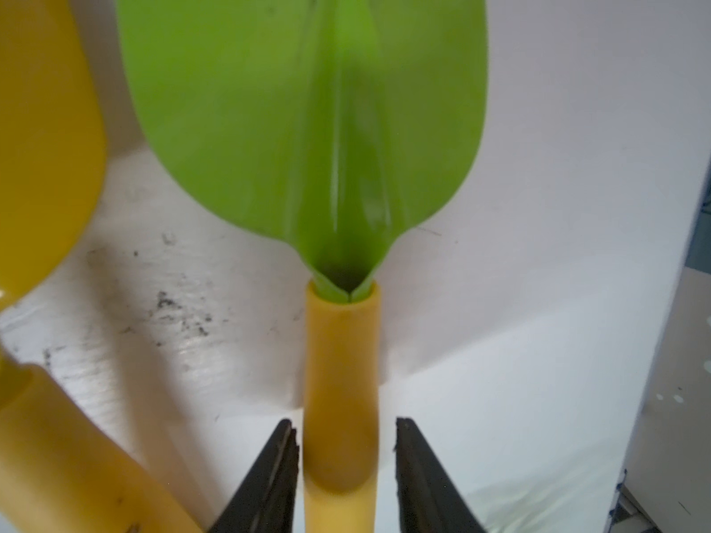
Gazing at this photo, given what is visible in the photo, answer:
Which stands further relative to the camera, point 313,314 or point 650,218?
point 650,218

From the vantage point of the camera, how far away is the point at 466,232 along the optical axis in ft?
0.321

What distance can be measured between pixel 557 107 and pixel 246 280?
0.338 feet

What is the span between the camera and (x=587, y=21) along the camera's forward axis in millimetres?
85

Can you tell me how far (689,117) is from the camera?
10.5cm

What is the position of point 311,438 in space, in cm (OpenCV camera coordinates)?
(-1.2, 4.4, 8.2)

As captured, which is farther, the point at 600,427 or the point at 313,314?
the point at 600,427

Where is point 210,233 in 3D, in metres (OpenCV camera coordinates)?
(-0.039, -0.008, 0.078)

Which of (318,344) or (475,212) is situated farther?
(475,212)

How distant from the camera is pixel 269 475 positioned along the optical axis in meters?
0.071

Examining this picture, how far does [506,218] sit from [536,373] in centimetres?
7.0

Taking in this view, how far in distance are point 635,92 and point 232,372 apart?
0.493 ft

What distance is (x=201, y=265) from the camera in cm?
8.0

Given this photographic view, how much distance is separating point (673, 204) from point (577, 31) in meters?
0.077

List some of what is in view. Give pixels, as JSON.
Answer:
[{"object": "green shovel", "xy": [317, 139]}]

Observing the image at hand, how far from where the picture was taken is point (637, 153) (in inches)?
4.12

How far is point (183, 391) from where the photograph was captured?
9.1cm

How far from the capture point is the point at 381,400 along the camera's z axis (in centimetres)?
11.3
